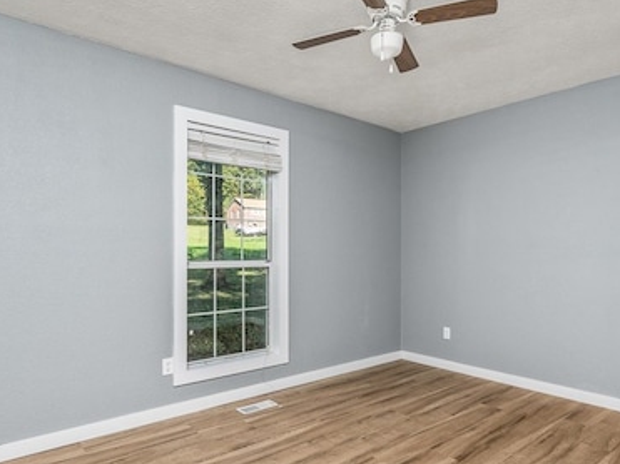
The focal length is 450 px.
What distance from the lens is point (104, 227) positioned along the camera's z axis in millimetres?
3138

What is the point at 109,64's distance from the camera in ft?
10.5

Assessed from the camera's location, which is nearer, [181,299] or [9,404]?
[9,404]

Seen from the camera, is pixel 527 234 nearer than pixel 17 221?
No

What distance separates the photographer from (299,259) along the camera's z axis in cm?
419

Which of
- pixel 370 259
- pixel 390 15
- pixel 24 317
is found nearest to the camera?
pixel 390 15

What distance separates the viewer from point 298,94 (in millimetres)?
4001

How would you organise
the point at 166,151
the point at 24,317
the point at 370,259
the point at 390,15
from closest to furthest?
1. the point at 390,15
2. the point at 24,317
3. the point at 166,151
4. the point at 370,259

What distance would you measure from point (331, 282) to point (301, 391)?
1.06 metres

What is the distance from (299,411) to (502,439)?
1.45m

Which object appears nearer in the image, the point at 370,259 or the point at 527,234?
the point at 527,234

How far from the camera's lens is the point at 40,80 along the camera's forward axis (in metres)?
2.95

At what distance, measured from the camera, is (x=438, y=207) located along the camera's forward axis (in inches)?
186

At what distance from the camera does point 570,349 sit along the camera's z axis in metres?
3.59

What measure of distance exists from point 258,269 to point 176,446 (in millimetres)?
1605

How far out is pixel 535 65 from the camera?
10.7ft

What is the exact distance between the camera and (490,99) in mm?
3984

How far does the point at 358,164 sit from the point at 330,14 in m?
2.18

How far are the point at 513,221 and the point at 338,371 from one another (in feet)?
7.22

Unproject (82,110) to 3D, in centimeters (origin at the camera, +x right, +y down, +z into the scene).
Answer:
(-145, -78, 309)

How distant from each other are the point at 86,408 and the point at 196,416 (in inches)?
29.1

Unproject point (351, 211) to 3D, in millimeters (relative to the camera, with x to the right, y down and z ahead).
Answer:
(447, -207, 4619)

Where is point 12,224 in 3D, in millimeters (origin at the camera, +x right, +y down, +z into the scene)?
(-1729, -38, 2809)
